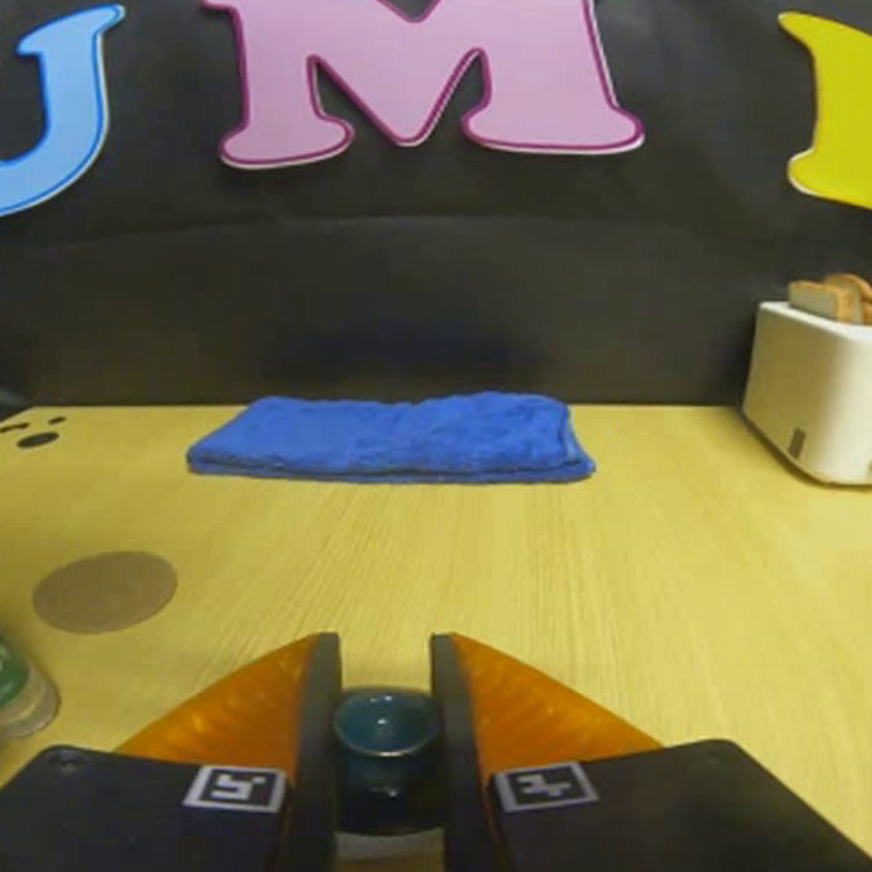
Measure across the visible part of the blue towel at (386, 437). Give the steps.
Real size ~ 37.6 cm
Edge pixels: (206, 437), (575, 437)
Size in the image = 575 - 206 = 369 px
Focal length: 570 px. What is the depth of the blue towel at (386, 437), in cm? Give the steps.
Depth = focal length * real size / size in the image = 570 * 37.6 / 369 = 58.1 cm
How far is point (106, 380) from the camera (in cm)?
72.3
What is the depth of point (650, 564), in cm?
35.2
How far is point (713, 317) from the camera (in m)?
0.559
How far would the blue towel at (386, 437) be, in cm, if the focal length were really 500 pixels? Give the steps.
Depth = focal length * real size / size in the image = 500 * 37.6 / 369 = 50.9 cm
